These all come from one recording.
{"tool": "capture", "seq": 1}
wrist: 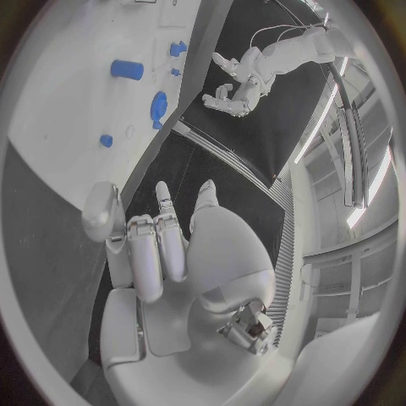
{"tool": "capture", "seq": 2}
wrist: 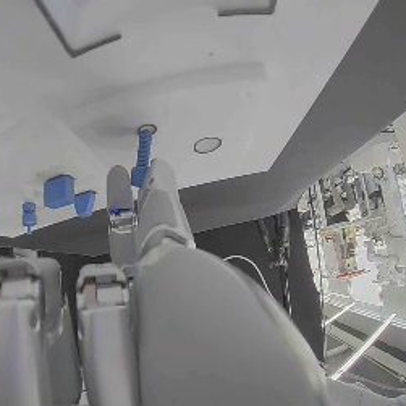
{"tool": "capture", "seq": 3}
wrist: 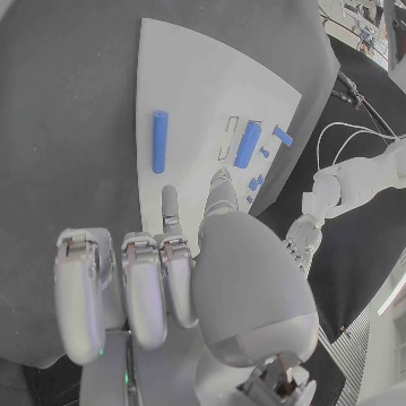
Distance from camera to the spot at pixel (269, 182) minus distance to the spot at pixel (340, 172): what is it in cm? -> The spot at pixel (269, 182) sits 23 centimetres further back.
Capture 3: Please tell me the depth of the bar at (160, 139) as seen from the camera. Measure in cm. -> About 13 centimetres.
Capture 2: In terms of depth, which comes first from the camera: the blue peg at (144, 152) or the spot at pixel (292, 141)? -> That would be the blue peg at (144, 152).
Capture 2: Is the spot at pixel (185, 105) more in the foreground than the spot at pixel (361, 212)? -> Yes.
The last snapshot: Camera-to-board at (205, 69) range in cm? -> Approximately 14 centimetres.
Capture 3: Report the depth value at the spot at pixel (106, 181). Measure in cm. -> Estimated at 14 centimetres.
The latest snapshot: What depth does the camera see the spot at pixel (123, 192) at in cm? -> About 16 centimetres from the camera.
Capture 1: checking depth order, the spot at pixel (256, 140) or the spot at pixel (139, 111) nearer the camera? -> The spot at pixel (139, 111) is in front.
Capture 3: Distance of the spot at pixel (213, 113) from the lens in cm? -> Its depth is about 18 centimetres.
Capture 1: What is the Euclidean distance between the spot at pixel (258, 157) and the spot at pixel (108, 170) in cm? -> I'd say 121 centimetres.
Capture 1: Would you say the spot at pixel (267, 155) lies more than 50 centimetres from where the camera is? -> Yes.
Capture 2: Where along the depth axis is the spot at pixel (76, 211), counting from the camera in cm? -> 18 centimetres.
